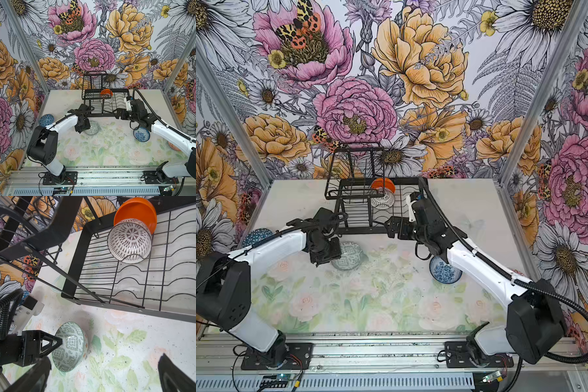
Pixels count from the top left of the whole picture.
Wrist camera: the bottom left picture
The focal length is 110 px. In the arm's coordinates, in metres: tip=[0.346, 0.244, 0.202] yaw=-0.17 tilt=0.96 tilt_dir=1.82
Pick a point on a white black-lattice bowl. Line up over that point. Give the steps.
White black-lattice bowl: pixel (130, 241)
Spot straight below the gripper: (145, 352)
Offset right in the picture ≈ 0.008 m (measured parallel to the ground, though from here the point appears left of the landing spot)
Offset up in the picture ≈ 0.273 m
Picture right, in the arm's axes = (cos(yaw), sin(yaw)) = (cos(-0.17), sin(-0.17)) = (0.986, -0.169)
Picture up, in the arm's axes = (-sin(yaw), cos(yaw)) = (0.169, 0.986)
Move = offset right × picture right + offset up × picture up = 0.008 × (0.986, -0.169) + 0.273 × (0.169, 0.986) = (0.054, 0.268) m
Target = tip + move = (0.346, 0.244) + (0.054, 0.268) = (0.400, 0.512) m
Distance to move = √(0.054² + 0.268²) = 0.273 m
Lined up to begin with (within 0.02 m)? 0.273 ≥ 0.02, so no
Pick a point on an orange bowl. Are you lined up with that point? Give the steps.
Orange bowl: pixel (136, 209)
Spot straight below the gripper: (145, 352)
Offset right in the picture ≈ 0.042 m (measured parallel to the ground, though from here the point appears left of the landing spot)
Offset up in the picture ≈ 0.314 m
Picture right, in the arm's axes = (cos(yaw), sin(yaw)) = (cos(-0.17), sin(-0.17)) = (0.986, -0.169)
Picture up, in the arm's axes = (-sin(yaw), cos(yaw)) = (0.169, 0.986)
Move = offset right × picture right + offset up × picture up = 0.042 × (0.986, -0.169) + 0.314 × (0.169, 0.986) = (0.094, 0.303) m
Target = tip + move = (0.346, 0.244) + (0.094, 0.303) = (0.440, 0.547) m
Distance to move = √(0.094² + 0.303²) = 0.317 m
Lined up (within 0.02 m)? 0.317 ≥ 0.02, so no
